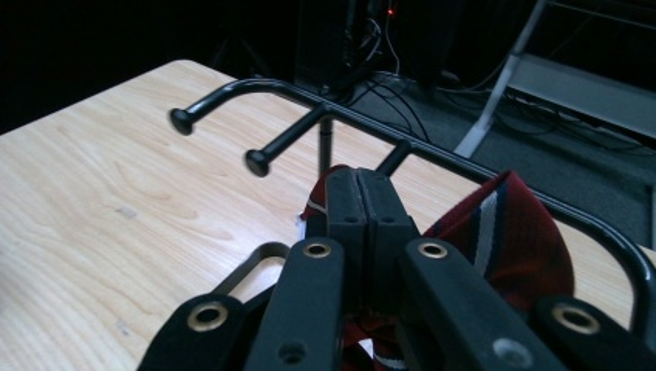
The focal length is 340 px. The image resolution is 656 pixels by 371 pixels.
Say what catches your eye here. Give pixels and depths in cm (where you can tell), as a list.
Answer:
- black rack [310,96]: 17.0 cm
- red striped cloth [508,232]

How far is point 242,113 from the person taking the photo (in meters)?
0.483

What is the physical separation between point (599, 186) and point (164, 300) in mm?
1694

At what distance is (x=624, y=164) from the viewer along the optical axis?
150.2cm

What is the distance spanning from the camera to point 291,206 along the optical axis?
36.7 cm

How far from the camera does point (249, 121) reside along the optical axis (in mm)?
472

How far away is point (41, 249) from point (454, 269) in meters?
0.386

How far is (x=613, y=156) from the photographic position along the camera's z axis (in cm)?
153.9

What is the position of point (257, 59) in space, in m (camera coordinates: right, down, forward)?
(-0.315, -0.568, 1.514)

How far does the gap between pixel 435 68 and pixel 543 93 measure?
0.492 meters

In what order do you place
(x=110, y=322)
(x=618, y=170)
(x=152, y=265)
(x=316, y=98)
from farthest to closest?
1. (x=618, y=170)
2. (x=152, y=265)
3. (x=110, y=322)
4. (x=316, y=98)

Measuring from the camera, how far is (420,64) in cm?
172.9

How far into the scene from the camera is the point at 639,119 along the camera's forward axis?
124.7cm

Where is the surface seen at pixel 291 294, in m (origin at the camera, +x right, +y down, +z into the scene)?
(-0.006, 0.019, 0.059)

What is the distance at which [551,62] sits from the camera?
1313mm

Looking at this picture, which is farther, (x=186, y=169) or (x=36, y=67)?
(x=36, y=67)

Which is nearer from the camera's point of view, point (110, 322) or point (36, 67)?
point (110, 322)

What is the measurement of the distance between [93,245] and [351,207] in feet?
1.083
